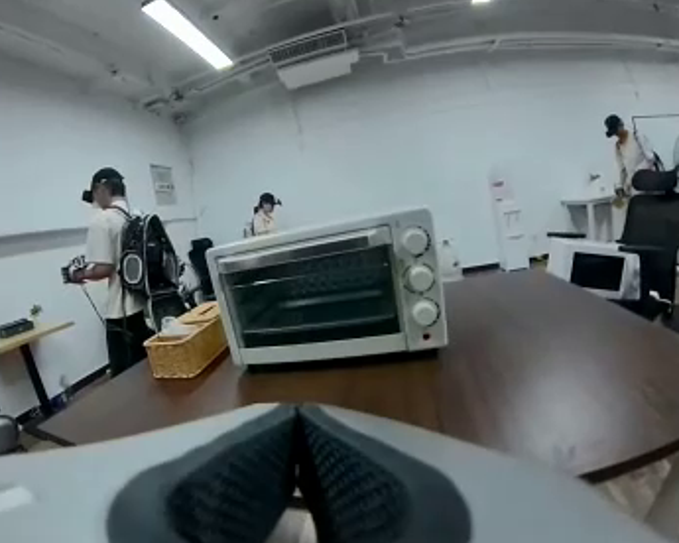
I'm trying to figure out if point 554,317 or point 221,81 is closer to the camera. Which? -> point 554,317
Estimate the distance from the camera to the toaster oven at pixel 327,286. Answer in m. -> 0.54 m
Which of point 435,327 and point 162,99 is at the front, depth-wise? -> point 435,327
Find the real distance, not the image one, between the toaster oven at pixel 327,286 and point 435,327. Answer in m. -> 0.21 m
Range to point 258,97? Answer in m. -> 3.72 m
Next, the distance between point 162,99 and point 75,170. Answer in m. -> 1.58 m
Give me the range from the camera to point 357,364. Answer in m. -> 0.57 m
